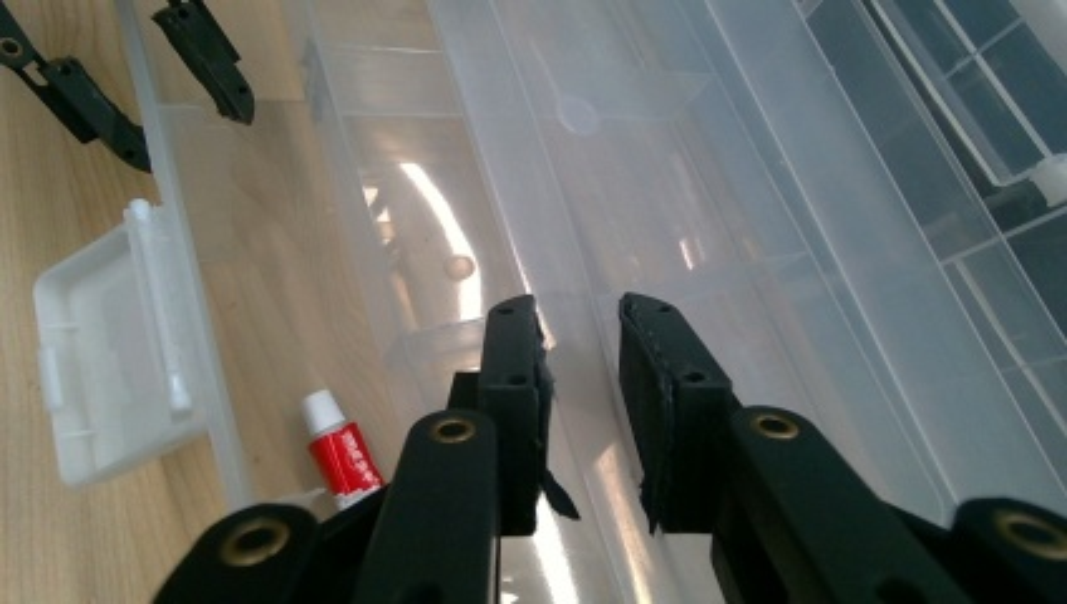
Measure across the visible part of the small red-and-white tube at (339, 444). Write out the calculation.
Physical size ≈ 2.0 cm
Endpoints: (313, 457), (360, 435)
Apparent size = √((360 − 313)² + (457 − 435)²) = 52 px
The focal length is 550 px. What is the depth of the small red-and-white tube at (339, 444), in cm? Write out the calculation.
Distance = focal length × physical size ÷ apparent size = 550 × 2.0 ÷ 52 = 21.2 cm
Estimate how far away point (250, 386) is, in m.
0.234
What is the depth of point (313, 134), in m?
0.298
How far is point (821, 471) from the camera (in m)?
0.062
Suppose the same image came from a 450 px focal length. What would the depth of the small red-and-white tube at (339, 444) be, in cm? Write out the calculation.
Distance = focal length × physical size ÷ apparent size = 450 × 2.0 ÷ 52 = 17.3 cm
